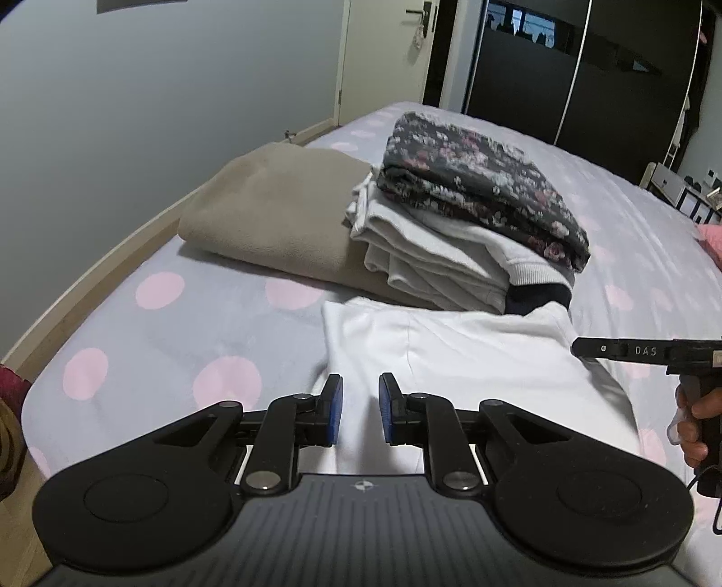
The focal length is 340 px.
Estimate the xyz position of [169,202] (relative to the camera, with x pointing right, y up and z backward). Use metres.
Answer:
(-0.827, 0.439, -1.228)

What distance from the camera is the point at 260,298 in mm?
375

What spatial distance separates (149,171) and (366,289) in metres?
1.178

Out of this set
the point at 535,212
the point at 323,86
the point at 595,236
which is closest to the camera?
the point at 535,212

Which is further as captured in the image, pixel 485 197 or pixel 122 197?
pixel 122 197

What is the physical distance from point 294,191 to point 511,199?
0.894 feet

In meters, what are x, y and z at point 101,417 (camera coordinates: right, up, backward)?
(-0.259, -0.112, -0.245)

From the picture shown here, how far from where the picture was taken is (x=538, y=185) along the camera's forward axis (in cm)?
36.7

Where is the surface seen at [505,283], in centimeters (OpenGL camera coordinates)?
(13.9, 2.1, -30.7)

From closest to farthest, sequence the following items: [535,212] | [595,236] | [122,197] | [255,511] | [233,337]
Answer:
[255,511] → [535,212] → [233,337] → [595,236] → [122,197]

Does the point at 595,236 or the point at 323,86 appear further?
the point at 323,86

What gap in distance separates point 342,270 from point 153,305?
0.235 meters

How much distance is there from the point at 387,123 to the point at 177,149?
2.805ft

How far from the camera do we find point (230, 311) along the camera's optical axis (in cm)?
35.8

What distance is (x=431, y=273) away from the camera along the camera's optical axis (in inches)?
13.35

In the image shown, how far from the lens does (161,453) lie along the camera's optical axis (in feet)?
0.203

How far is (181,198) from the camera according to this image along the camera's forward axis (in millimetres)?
1280

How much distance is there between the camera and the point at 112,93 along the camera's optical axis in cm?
69.9

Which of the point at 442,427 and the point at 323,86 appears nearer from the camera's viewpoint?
the point at 442,427

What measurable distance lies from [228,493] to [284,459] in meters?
0.016

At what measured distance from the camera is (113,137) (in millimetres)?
805

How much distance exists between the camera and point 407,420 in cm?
9.8

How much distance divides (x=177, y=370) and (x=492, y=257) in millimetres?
333
